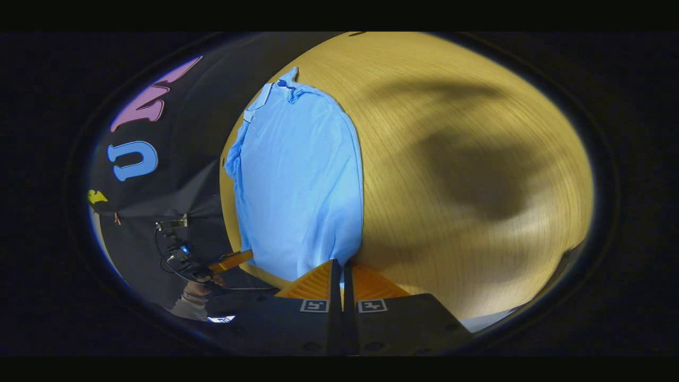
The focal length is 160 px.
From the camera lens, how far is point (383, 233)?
0.143 meters

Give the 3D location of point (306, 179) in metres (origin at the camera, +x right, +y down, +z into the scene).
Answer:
(-0.042, -0.035, 0.198)

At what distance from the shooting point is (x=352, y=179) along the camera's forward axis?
0.508 ft

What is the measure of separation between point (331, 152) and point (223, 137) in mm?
714

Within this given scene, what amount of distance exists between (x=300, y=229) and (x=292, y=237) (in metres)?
0.029

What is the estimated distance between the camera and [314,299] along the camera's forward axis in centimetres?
7.7

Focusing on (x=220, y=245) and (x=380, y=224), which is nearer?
(x=380, y=224)

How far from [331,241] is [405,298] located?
0.111 m

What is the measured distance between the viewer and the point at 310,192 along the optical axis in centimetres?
19.4

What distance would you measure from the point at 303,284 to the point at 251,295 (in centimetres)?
4.0

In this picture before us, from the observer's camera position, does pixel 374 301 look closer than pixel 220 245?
Yes

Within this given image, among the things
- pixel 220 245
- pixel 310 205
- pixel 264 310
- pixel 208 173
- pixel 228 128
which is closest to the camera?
pixel 264 310

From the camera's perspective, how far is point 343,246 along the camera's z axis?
156mm

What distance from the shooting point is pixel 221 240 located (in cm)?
94.7

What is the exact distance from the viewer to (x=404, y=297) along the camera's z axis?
2.70 inches

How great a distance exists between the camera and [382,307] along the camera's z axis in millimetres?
62

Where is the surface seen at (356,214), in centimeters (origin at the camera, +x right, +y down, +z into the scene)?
(1.6, 1.1, 15.4)

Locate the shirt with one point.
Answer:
(297,180)
